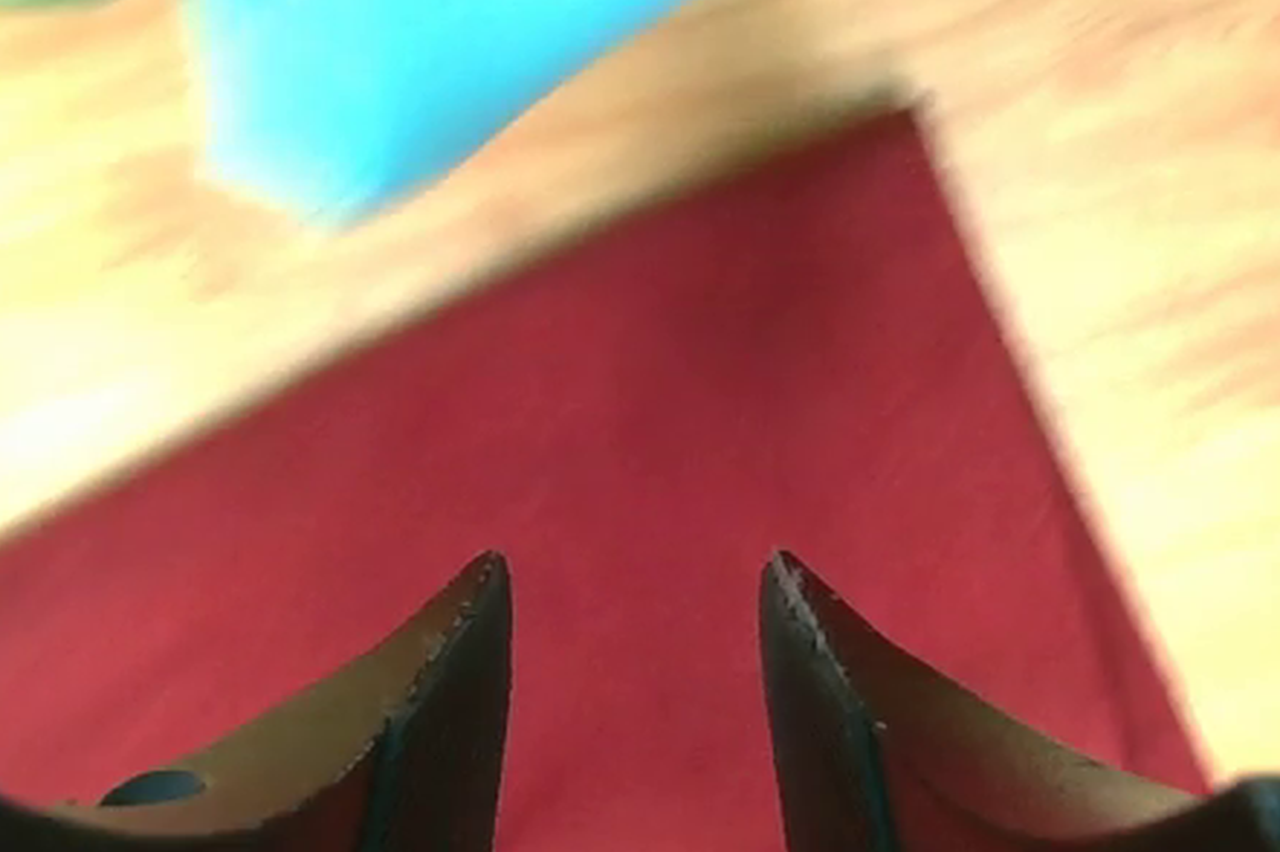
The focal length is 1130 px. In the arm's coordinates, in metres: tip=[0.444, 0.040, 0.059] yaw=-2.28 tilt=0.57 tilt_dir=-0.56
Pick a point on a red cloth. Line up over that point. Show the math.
Red cloth: pixel (763, 366)
Where the gripper would land: (661, 490)
Error right in the picture ≈ 0.016 m
Error up in the picture ≈ 0.021 m
Picture right, in the arm's axes = (cos(yaw), sin(yaw)) = (cos(-2.28), sin(-2.28)) = (-0.651, -0.759)
Picture up, in the arm's axes = (-sin(yaw), cos(yaw)) = (0.759, -0.651)
Move = error right · picture right + error up · picture up = 0.016 · (-0.651, -0.759) + 0.021 · (0.759, -0.651) = (0.006, -0.026) m
Goal = tip + move = (0.444, 0.040) + (0.006, -0.026) = (0.450, 0.014) m
Distance to move = √(0.006² + (-0.026)²) = 0.027 m
Lined up to begin with (within 0.02 m)? 0.027 ≥ 0.02, so no
